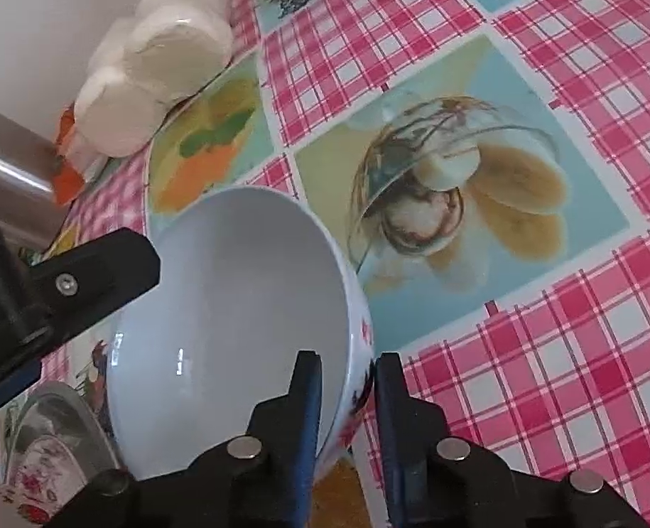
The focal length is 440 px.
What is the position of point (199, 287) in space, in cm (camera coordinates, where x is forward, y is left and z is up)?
(17.3, 5.1, -1.0)

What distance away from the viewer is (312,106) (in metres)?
0.223

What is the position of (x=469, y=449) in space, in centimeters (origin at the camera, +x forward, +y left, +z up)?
(7.6, -2.8, -3.6)

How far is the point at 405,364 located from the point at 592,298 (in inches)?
2.72

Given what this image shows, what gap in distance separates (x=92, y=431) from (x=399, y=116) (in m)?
0.190

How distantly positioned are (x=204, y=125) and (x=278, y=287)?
0.174 metres

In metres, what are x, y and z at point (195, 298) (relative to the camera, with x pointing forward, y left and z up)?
(0.174, 0.053, -0.014)

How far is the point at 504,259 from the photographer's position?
0.465 ft

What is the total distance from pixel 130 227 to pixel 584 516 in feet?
1.042

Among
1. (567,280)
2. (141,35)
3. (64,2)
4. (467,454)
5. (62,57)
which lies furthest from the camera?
(62,57)

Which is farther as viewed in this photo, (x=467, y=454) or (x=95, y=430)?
(x=95, y=430)

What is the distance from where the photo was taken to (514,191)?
146 mm

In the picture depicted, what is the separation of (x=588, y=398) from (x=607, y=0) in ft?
0.560

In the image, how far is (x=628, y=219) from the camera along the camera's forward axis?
118mm

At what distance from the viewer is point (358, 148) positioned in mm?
196

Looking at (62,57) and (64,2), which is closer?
(64,2)

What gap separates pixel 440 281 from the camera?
0.154 metres

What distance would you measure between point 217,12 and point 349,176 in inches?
7.68

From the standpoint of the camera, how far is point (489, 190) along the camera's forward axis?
15.3 centimetres

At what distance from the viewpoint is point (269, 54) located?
0.880 feet

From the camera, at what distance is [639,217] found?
0.380ft

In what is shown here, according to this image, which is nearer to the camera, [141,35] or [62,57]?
[141,35]

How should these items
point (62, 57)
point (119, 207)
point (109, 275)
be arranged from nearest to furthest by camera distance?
1. point (109, 275)
2. point (119, 207)
3. point (62, 57)
